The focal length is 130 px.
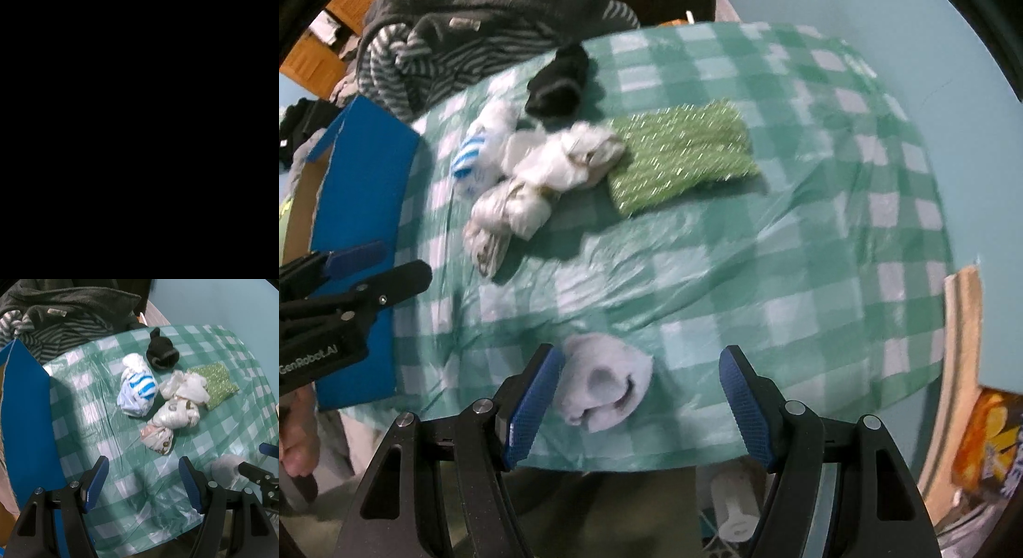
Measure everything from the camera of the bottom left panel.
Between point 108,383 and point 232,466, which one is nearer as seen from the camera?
point 232,466

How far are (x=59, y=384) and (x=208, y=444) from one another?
0.888 feet

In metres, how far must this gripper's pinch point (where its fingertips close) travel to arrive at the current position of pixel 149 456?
0.054

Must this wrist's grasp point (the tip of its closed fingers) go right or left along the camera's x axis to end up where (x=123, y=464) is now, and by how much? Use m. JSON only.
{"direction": "left", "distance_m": 0.026}

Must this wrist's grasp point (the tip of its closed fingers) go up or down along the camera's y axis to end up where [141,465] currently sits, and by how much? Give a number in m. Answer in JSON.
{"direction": "down", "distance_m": 0.025}

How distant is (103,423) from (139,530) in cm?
17.7

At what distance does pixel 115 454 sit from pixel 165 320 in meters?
0.862

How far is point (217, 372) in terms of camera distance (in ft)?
0.708

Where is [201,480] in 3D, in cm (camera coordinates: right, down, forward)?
(4.3, 4.3, 7.6)

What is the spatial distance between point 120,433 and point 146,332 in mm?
214

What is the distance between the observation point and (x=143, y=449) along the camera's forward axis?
0.597ft

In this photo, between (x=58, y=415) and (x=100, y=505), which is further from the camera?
(x=58, y=415)

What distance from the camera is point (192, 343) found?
24.3 cm

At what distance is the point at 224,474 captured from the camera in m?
0.152

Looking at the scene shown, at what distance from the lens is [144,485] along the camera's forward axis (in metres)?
0.170

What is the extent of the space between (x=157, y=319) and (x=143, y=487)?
99.0cm

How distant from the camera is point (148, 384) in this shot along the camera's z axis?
0.151m

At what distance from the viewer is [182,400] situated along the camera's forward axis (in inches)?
6.43

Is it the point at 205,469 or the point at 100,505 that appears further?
the point at 205,469

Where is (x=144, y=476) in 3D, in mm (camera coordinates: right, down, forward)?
(7, 82, 173)

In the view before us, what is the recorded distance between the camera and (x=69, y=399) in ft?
0.616

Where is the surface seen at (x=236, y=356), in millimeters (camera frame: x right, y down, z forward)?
(259, -172, 256)

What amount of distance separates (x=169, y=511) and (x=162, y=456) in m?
0.090

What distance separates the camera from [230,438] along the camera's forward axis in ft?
0.654

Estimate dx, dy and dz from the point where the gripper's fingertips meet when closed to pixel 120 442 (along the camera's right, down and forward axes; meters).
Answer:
(-0.031, -0.007, 0.052)
